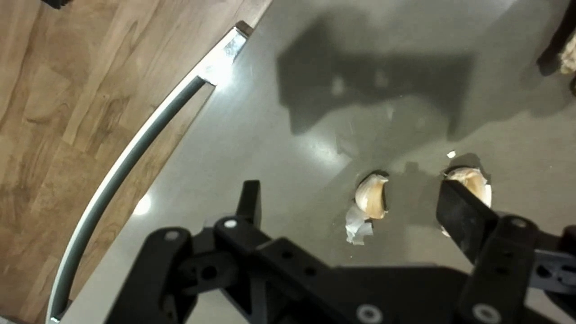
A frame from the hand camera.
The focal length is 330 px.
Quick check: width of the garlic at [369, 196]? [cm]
1.8 cm
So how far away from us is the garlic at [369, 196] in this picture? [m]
0.212 m
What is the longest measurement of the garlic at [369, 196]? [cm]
2.9 cm
